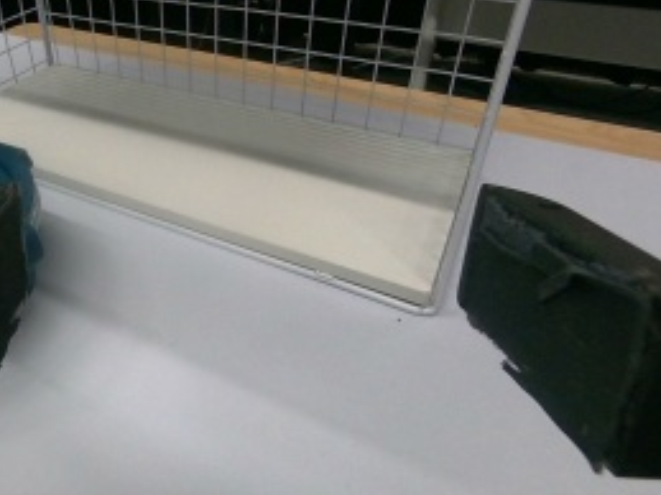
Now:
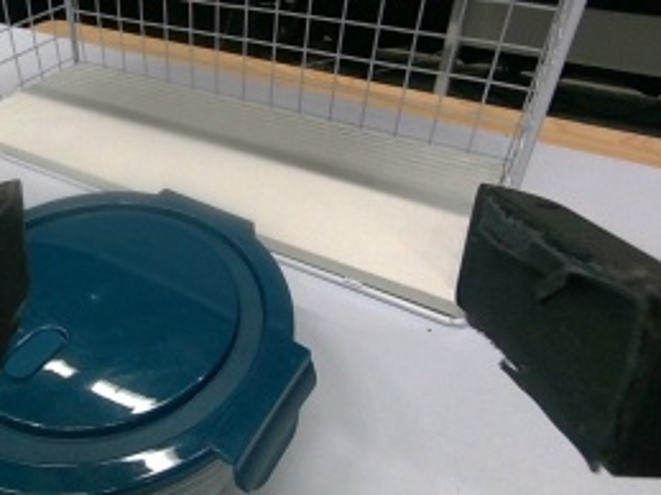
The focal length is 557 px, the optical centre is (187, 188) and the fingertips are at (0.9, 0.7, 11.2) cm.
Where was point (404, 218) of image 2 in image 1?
[375, 211]
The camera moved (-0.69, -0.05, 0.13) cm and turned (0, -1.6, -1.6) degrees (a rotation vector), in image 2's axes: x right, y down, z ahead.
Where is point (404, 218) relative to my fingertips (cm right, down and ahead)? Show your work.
In image 1: (375, 211)
Lens distortion: small
With the camera's turn undone = (375, 211) rotated by (0, 1.6, 1.6) degrees = (392, 217)
Parallax in x = 392 - 404 = -12 px
Pixels from centre = 392 - 187 = 205 px
Depth = (focal length · move right - pixels from centre · move ahead) / parallax = (557 · (-0.69) - 205 · 0.13) / (-12) = (-384.33 - 26.65) / (-12) = -410.98 / (-12) = 34.2 cm
Right of the camera = (x - centre x) · depth / focal length = (404 - 187) · 34.2 / 557 = 13.3 cm
Down from the camera = (y - centre y) · depth / focal length = (218 - 188) · 34.2 / 557 = 1.8 cm
Offset = (right, down, depth) - fingertips = (13.3, 1.8, 34.2) - (0.9, 0.7, 11.2) = (12.4, 1.1, 23.0) cm
Between the fingers? no
